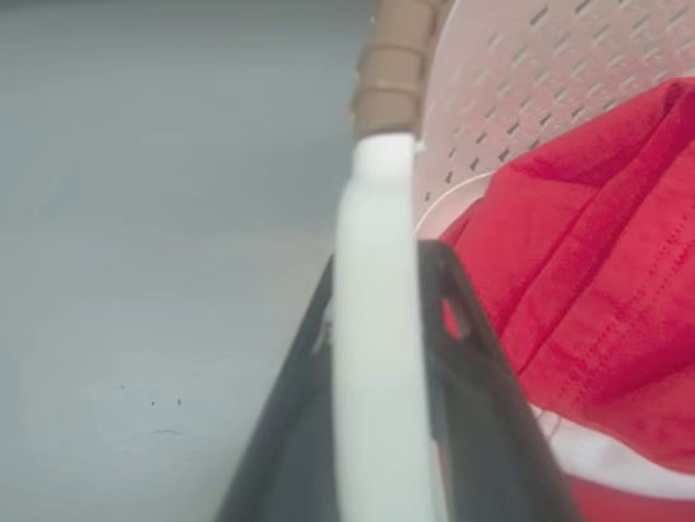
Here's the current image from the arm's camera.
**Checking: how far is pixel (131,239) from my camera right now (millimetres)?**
~284 millimetres

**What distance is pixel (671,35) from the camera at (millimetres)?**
~158 millimetres

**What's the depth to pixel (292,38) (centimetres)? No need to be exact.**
~30 centimetres

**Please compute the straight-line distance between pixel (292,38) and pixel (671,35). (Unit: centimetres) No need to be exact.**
~19 centimetres

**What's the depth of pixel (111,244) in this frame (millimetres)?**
~283 millimetres

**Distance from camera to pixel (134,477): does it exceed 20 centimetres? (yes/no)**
yes

